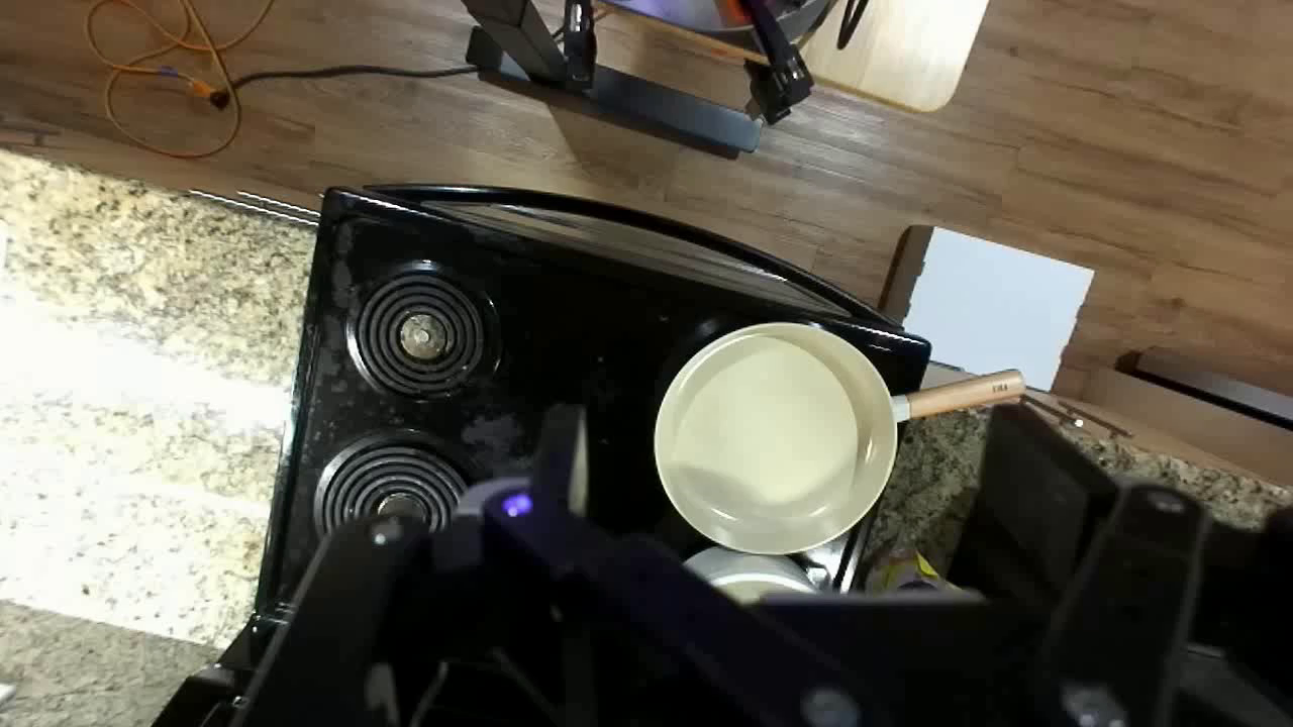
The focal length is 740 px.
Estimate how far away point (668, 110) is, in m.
1.930
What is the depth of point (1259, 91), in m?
2.028
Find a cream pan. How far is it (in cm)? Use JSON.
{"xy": [772, 434], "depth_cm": 83.0}
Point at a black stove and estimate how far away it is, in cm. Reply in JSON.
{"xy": [566, 302], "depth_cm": 79.0}
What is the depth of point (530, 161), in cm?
203.1
